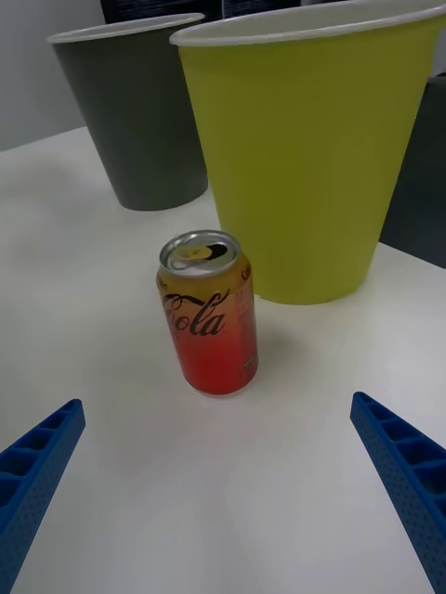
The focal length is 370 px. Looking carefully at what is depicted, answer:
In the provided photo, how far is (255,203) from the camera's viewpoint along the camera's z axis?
31.5cm

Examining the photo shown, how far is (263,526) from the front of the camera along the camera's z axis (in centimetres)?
23.5

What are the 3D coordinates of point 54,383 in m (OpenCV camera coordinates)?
(-0.151, 0.077, 0.333)

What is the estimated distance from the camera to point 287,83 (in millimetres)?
232

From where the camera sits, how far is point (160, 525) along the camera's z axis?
0.238 meters

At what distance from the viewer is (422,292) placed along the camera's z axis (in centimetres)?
38.3

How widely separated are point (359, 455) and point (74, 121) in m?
1.187

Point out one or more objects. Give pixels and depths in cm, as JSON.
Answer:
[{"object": "can", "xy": [209, 313], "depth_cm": 24.4}]

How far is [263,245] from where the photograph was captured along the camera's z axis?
0.346 m

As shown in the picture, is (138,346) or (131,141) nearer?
(138,346)

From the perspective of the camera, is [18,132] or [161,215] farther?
[18,132]

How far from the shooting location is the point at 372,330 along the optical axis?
1.164 feet

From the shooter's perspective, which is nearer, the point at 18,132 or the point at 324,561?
the point at 324,561

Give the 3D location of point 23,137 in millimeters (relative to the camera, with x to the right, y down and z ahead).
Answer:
(-552, -459, 1021)

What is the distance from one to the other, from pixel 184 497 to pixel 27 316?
27.3cm

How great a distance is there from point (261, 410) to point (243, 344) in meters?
0.064

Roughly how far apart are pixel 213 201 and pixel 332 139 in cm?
35.4

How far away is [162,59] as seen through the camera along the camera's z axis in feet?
1.448
